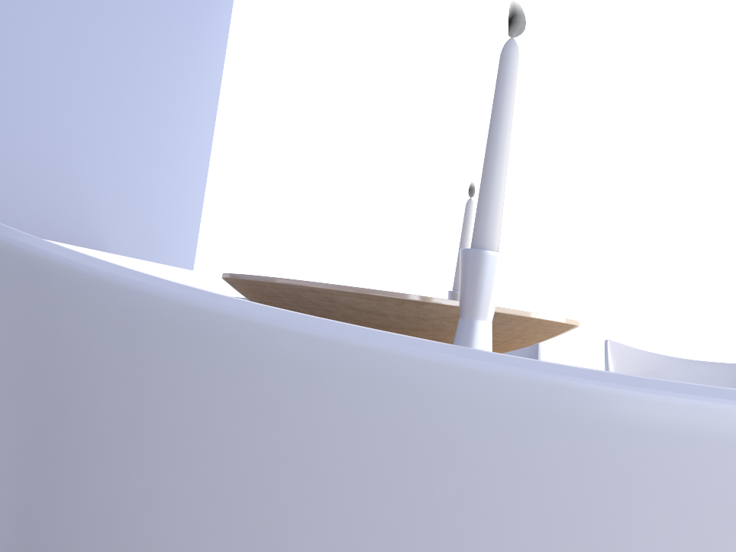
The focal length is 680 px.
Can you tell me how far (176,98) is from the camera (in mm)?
3153

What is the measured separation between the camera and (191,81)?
3.29 metres

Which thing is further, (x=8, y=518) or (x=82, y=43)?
(x=82, y=43)

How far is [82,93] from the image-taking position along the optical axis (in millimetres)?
2376

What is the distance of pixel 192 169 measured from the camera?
344 centimetres

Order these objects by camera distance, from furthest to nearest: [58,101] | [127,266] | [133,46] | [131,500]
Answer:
[133,46], [58,101], [127,266], [131,500]

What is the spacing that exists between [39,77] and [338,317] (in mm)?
1812

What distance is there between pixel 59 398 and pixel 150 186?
297 centimetres

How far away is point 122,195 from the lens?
276 centimetres

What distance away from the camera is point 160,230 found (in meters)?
3.16

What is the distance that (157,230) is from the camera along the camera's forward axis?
313 cm

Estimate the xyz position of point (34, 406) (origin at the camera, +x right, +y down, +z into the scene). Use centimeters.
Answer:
(-10, 4, 20)

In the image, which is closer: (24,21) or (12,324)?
(12,324)

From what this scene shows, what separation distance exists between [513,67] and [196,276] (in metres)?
1.99

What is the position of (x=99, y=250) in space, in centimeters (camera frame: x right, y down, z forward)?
(-104, -10, 263)

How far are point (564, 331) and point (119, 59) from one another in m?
2.30

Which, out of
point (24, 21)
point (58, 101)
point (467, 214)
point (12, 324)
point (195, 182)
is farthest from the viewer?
point (195, 182)

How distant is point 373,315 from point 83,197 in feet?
6.69

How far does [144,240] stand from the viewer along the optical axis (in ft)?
9.88

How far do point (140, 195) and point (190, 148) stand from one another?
0.56 meters

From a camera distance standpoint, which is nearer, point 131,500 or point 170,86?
point 131,500

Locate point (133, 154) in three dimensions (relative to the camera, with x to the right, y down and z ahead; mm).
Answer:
(-970, -503, 2811)

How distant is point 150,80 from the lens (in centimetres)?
288
